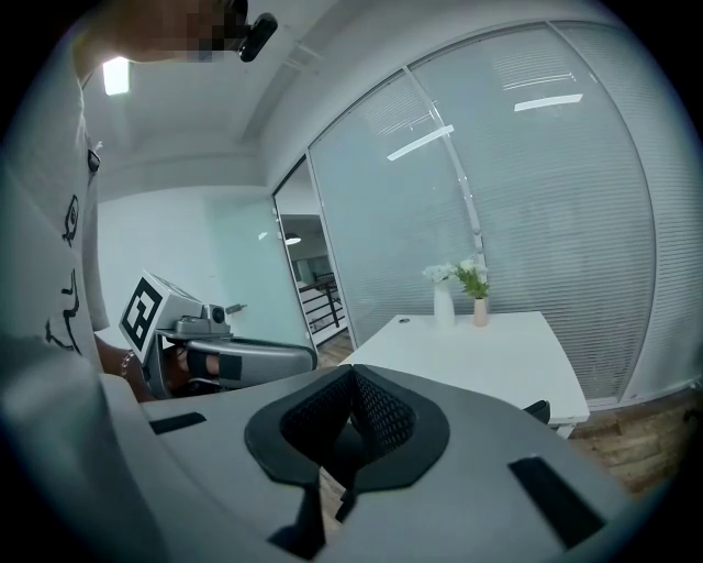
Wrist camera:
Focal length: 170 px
The spot at (x=370, y=295) vs the desk at (x=472, y=357): is the first one farther from the camera? (Y/N)
Y.
How far does the camera sit from the spot at (x=477, y=365) in cm?
40.9 centimeters.
Tell me if the spot at (x=314, y=164) is beyond 200 centimeters from the camera. (Y/N)
N.
How distant is the desk at (x=472, y=357) from the spot at (x=370, y=295) in cm?
81.8 centimeters.
Is the spot at (x=313, y=140) nearer than 54 centimeters to the camera or not? (Y/N)
N.
Please tell me the depth of the spot at (x=260, y=235) as seen from the camera. In cm, please.
172.0 centimeters.
Pick the nearer of the spot at (x=344, y=178) and the spot at (x=260, y=232).
The spot at (x=344, y=178).
Kindly provide the distance between the spot at (x=313, y=140) and the spot at (x=344, y=178). In cm, please.
55.7 centimeters.
